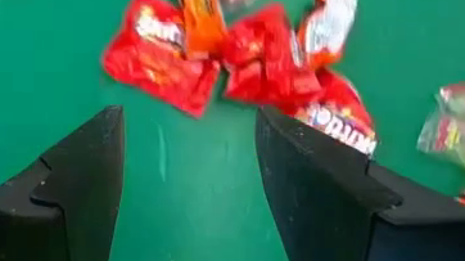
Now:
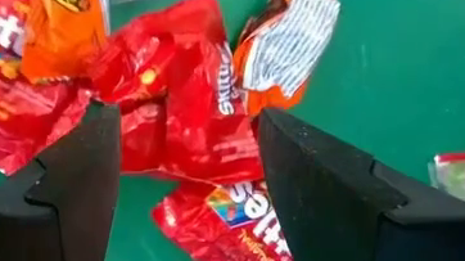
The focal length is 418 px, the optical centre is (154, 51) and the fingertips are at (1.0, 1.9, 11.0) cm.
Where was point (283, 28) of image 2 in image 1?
[324, 16]
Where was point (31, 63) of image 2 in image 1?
[187, 48]
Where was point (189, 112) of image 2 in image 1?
[277, 66]
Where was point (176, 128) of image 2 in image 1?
[271, 74]
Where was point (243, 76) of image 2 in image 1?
[305, 45]
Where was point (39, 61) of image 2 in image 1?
[191, 47]
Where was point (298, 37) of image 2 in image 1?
[334, 20]
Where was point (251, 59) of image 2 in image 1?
[308, 35]
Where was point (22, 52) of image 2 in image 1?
[181, 43]
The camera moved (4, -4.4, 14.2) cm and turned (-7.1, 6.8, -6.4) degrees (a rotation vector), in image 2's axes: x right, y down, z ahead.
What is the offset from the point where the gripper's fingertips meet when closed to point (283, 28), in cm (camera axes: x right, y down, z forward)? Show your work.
In image 1: (324, 16)
Lens distortion: small
Without the rotation = (324, 16) rotated by (7.1, -6.8, 6.4) degrees = (276, -18)
Shift in y = -18 - 28 = -46 px
Pixels from centre = -18 - 51 = -69 px
Depth = (focal length * move down - pixels from centre * move ahead) / shift = (418 * (-4.4) - (-69) * 14.2) / (-46) = (-1839.2 - (-979.8)) / (-46) = -859.4 / (-46) = 18.7 cm
Right of the camera = (x - centre x) * depth / focal length = (283 - 154) * 18.7 / 418 = 5.8 cm
Down from the camera = (y - centre y) * depth / focal length = (28 - 51) * 18.7 / 418 = -1.0 cm
Offset = (right, down, depth) - fingertips = (5.8, -1.0, 18.7) - (1.0, 1.9, 11.0) = (4.8, -2.9, 7.7) cm
Would closing now pinch that exact spot? no
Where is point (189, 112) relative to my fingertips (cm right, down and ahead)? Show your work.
In image 1: (277, 66)
Lens distortion: small
Without the rotation = (277, 66) rotated by (7.1, -6.8, 6.4) degrees = (225, 25)
Shift in y = 25 - 112 = -87 px
Pixels from centre = 25 - 51 = -26 px
Depth = (focal length * move down - pixels from centre * move ahead) / shift = (418 * (-4.4) - (-26) * 14.2) / (-87) = (-1839.2 - (-369.2)) / (-87) = -1470 / (-87) = 16.9 cm
Right of the camera = (x - centre x) * depth / focal length = (189 - 154) * 16.9 / 418 = 1.4 cm
Down from the camera = (y - centre y) * depth / focal length = (112 - 51) * 16.9 / 418 = 2.5 cm
Offset = (right, down, depth) - fingertips = (1.4, 2.5, 16.9) - (1.0, 1.9, 11.0) = (0.4, 0.6, 5.9) cm
Would closing now pinch that exact spot? no
